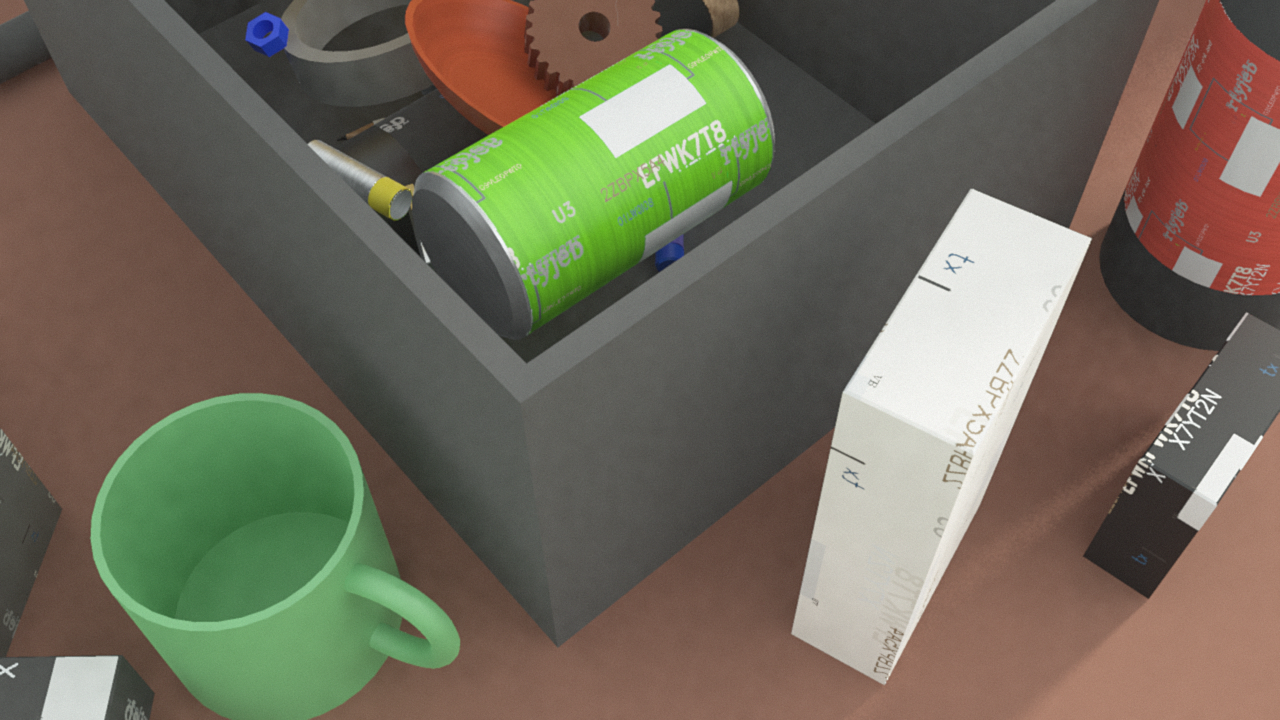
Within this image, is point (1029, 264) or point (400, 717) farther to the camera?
point (400, 717)

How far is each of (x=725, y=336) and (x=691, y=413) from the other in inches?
1.36

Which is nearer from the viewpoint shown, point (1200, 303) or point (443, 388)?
point (443, 388)

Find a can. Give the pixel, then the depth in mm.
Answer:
[594,181], 441 mm

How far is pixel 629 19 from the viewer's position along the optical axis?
22.41 inches

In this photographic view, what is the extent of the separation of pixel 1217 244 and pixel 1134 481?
4.74 inches

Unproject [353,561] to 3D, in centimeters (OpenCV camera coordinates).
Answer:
(-9.5, 6.7, 43.7)

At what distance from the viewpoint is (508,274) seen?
0.429m

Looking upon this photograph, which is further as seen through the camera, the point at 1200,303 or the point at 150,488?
the point at 1200,303

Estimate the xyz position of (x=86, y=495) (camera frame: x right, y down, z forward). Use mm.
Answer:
(-227, 56, 539)

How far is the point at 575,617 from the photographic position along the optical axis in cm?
49.1

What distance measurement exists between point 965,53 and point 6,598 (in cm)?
44.9

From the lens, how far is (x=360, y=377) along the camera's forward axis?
50.5 centimetres

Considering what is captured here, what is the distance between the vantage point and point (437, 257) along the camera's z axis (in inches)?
18.49

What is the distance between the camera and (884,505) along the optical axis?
0.396 metres

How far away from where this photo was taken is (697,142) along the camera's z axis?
1.504 feet

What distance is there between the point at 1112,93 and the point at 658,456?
0.241m

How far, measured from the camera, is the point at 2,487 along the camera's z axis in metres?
0.488

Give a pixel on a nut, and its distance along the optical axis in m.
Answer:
[261,29], 0.600 m
